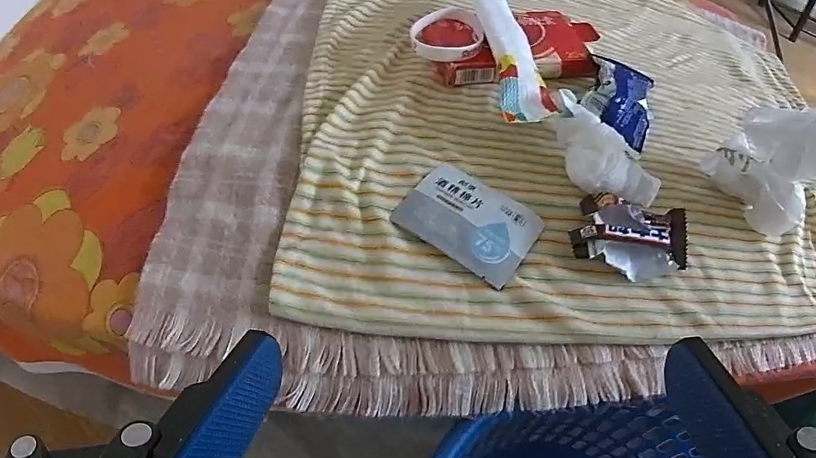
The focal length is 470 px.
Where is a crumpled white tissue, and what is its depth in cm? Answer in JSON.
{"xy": [598, 153], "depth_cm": 29.0}
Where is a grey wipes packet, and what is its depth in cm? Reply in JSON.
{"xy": [467, 235], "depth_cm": 26.9}
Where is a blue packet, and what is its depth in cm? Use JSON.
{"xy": [625, 100], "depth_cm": 33.7}
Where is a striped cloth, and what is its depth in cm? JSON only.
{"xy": [617, 288], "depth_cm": 26.8}
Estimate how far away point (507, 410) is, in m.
0.219
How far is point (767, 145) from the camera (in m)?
0.275
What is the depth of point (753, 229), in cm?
31.5
